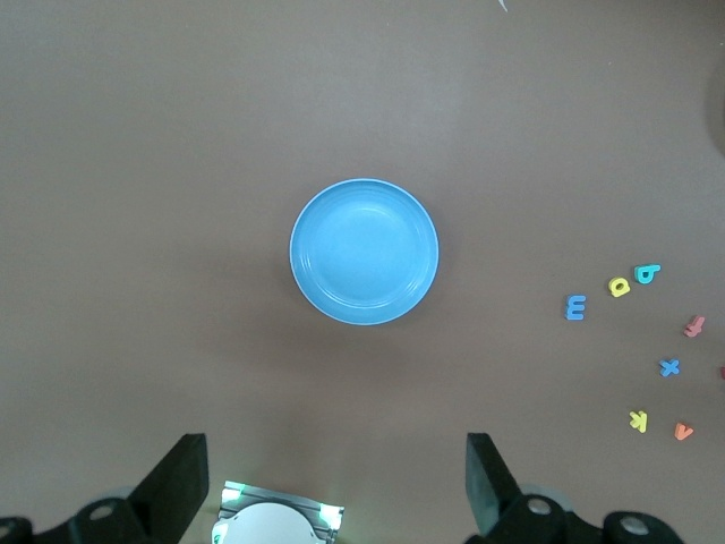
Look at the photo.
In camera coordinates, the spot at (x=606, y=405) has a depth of 665 millimeters.
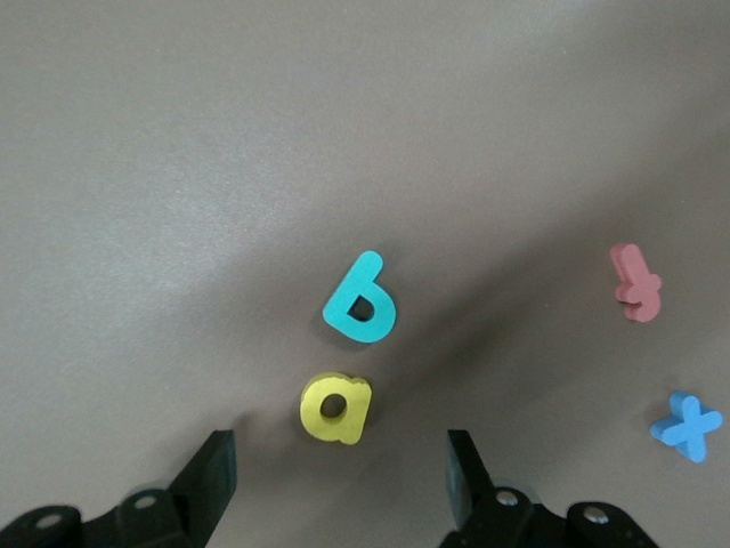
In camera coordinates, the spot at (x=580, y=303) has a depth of 187 millimeters.
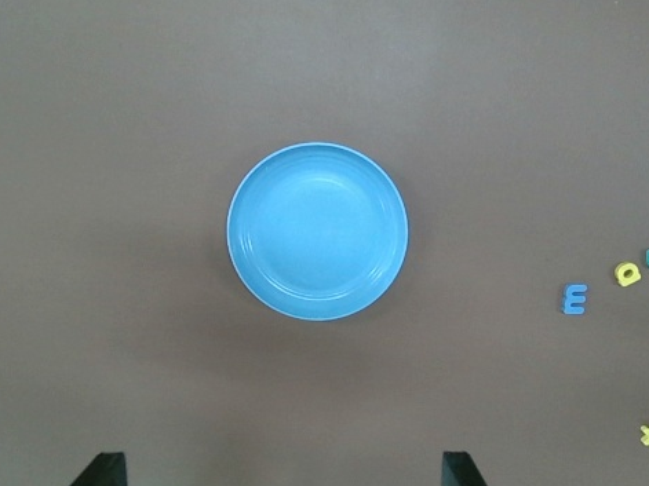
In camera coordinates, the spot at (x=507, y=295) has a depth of 627 millimeters.
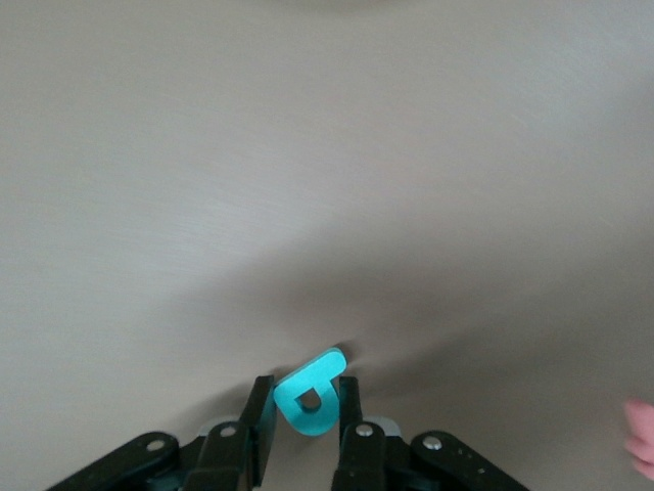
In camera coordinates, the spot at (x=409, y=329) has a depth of 174 millimeters.
